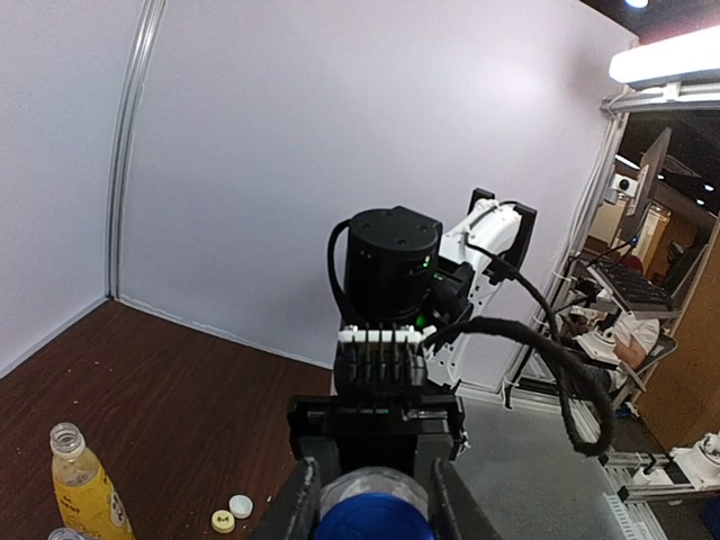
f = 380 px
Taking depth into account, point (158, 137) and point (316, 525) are 85.0 cm apart.
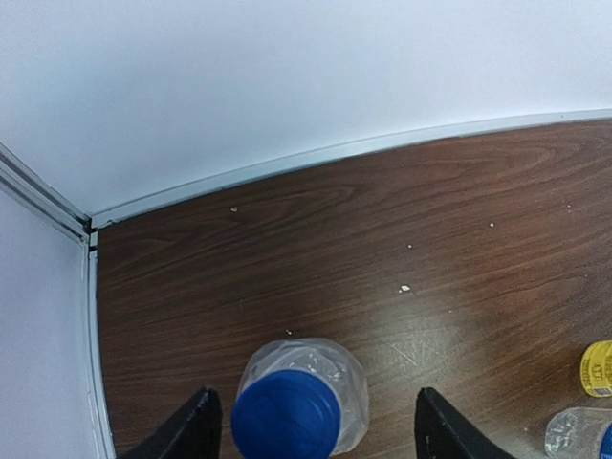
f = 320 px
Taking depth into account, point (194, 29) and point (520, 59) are 39.1 cm apart.
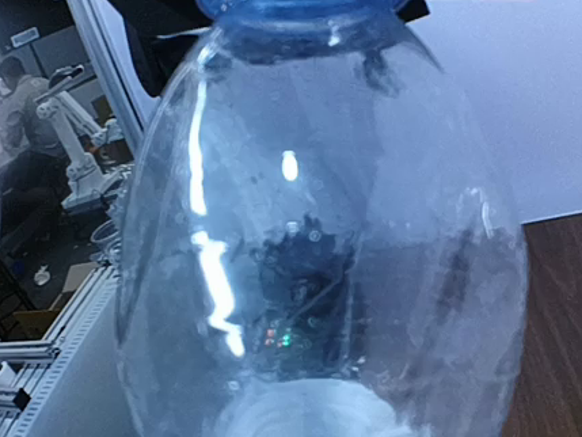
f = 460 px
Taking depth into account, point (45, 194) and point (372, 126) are 374.3 cm apart.
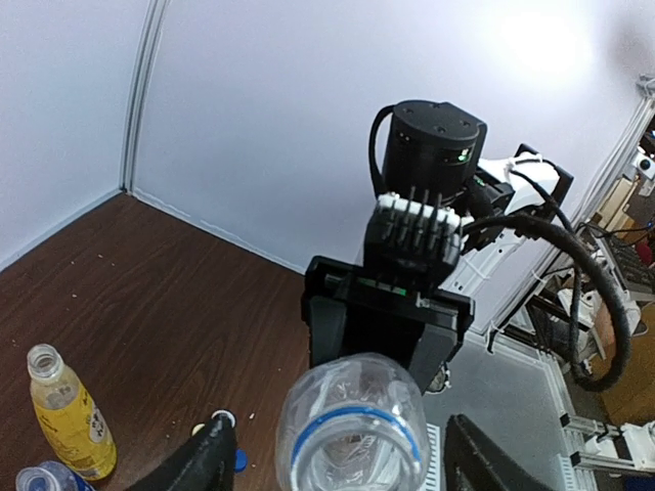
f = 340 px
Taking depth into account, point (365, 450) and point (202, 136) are 75.4 cm apart.
